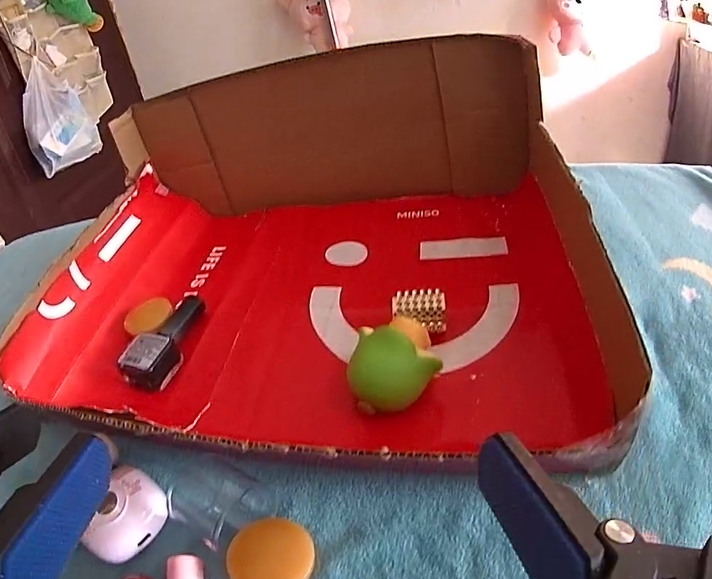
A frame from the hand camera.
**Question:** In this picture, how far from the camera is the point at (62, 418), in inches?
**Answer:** 8.7

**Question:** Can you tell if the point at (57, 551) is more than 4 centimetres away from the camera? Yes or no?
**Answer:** Yes.

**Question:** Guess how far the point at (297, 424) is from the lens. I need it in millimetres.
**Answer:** 225

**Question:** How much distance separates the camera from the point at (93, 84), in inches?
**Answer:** 40.8

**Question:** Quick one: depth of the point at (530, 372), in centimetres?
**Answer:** 22.3

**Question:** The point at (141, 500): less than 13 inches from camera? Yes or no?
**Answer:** Yes.

